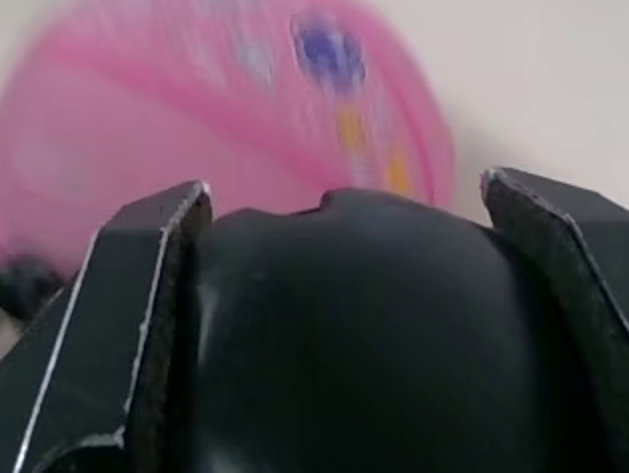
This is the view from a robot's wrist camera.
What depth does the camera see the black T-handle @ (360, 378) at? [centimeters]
7 cm
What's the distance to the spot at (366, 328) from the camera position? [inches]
3 in
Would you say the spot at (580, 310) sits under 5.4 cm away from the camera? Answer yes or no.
No
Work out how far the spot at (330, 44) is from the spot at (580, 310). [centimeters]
19 cm
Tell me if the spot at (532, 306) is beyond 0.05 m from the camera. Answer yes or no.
Yes
